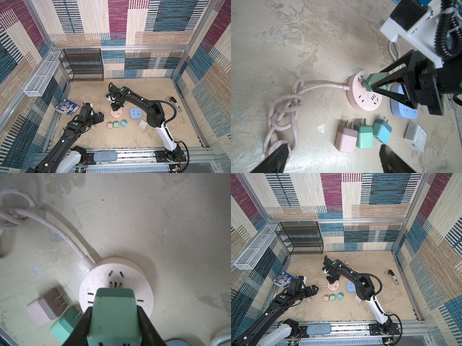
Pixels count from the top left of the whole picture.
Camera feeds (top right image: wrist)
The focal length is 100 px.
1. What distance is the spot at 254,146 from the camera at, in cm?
~14.9 cm
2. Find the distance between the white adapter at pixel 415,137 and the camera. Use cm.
~33.2 cm
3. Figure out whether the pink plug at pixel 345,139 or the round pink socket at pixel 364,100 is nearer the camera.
the pink plug
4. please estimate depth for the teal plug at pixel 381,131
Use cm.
~26.9 cm
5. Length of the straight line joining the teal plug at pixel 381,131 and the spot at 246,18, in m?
~0.390 m
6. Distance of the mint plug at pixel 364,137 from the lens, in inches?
~9.3 in
